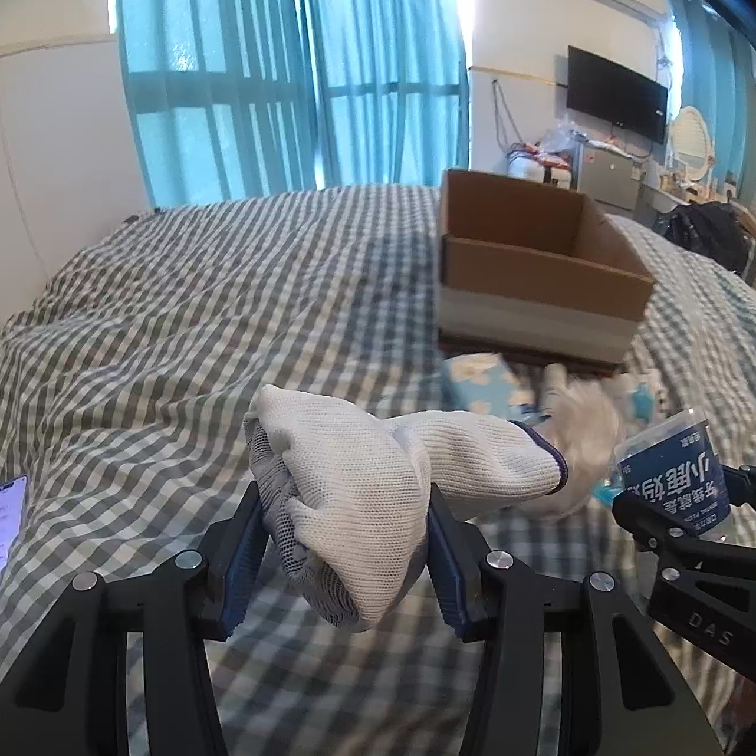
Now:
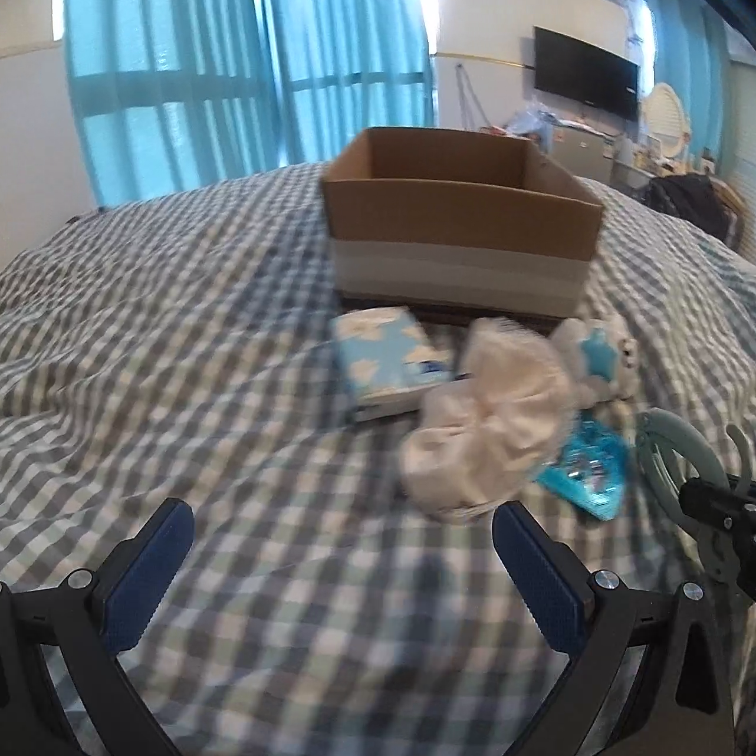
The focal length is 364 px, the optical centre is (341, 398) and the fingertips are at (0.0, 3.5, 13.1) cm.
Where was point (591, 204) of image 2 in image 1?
[646, 279]
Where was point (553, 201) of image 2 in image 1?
[618, 275]
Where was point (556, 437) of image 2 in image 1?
[610, 464]
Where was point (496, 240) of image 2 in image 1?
[572, 305]
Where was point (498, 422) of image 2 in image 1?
[573, 453]
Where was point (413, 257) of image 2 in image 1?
[507, 311]
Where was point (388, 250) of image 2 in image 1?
[488, 304]
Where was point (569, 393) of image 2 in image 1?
[620, 431]
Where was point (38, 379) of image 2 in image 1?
[143, 391]
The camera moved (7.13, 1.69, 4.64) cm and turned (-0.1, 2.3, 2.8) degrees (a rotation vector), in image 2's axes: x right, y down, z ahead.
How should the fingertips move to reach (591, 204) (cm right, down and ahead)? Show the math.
Match in image 1: (646, 279)
Lens distortion: too large to triangulate
Depth ≈ 15.6 cm
Right of the camera ≈ 15.0 cm
Down from the camera ≈ -11.6 cm
Offset = (right, down, depth) - fingertips = (15.0, -11.6, 15.6) - (0.0, 3.5, 13.1) = (15.0, -15.1, 2.5) cm
Between the fingers? no
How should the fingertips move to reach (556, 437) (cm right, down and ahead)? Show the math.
Match in image 1: (610, 464)
Lens distortion: too large to triangulate
Depth ≈ 13.8 cm
Right of the camera ≈ 9.4 cm
Down from the camera ≈ 1.7 cm
Offset = (right, down, depth) - fingertips = (9.4, 1.7, 13.8) - (0.0, 3.5, 13.1) = (9.4, -1.8, 0.7) cm
Between the fingers? no
